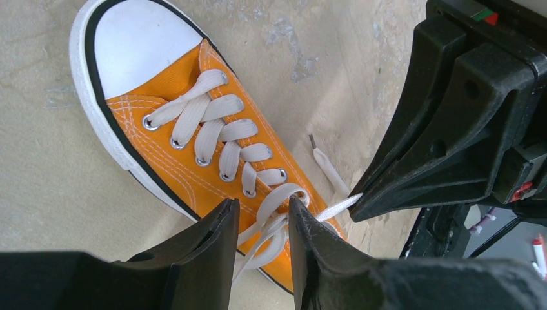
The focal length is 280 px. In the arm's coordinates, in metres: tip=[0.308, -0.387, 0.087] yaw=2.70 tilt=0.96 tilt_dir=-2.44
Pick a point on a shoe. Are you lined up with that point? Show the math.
Shoe: at (183, 129)
Where the gripper would land if lowered vertically: (246, 199)
Gap right in the picture ≈ -0.037 m
Gap up in the picture ≈ 0.040 m
Picture right, in the arm's axes = (cos(yaw), sin(yaw)) = (cos(2.70), sin(2.70)) = (-0.904, 0.427)
Picture up, in the arm's axes = (-sin(yaw), cos(yaw)) = (-0.427, -0.904)
Move = gap right × picture right + gap up × picture up = -0.037 × (-0.904, 0.427) + 0.040 × (-0.427, -0.904) = (0.016, -0.052) m
New position = tip + move = (0.308, -0.387) + (0.016, -0.052) = (0.324, -0.439) m
Distance to move = √(0.016² + (-0.052)²) = 0.054 m
Lined up (within 0.02 m)? 0.054 ≥ 0.02, so no
